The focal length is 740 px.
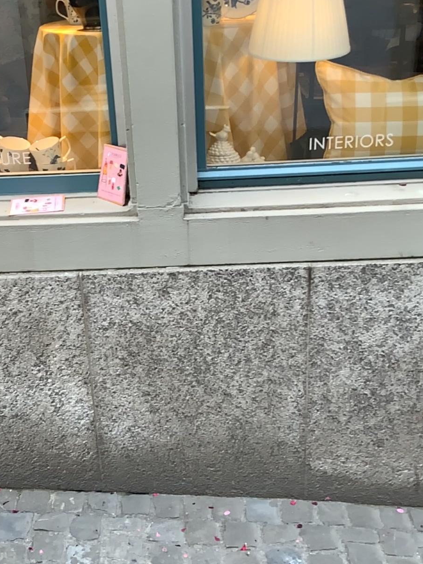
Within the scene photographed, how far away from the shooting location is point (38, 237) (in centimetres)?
196

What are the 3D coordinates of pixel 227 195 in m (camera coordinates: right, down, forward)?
(0.04, -0.23, 2.01)

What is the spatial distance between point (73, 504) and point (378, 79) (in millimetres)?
1522

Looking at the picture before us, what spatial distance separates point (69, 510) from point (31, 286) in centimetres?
69

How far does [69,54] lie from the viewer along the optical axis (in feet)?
7.26

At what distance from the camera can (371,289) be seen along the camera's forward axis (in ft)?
6.71

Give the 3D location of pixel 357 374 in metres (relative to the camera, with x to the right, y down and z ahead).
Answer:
(0.41, 0.26, 2.14)

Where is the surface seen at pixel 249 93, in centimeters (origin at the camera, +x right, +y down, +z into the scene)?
(11, -57, 228)

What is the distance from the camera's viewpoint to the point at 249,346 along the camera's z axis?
82.4 inches

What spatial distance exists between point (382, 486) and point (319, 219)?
0.88 m

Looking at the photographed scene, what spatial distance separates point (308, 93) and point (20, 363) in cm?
128

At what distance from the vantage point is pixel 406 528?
221 cm

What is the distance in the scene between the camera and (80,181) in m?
2.07

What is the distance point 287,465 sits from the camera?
225 cm

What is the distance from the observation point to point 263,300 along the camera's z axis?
2.04 meters

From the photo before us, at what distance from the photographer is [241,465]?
225 cm

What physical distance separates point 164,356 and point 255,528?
571 mm
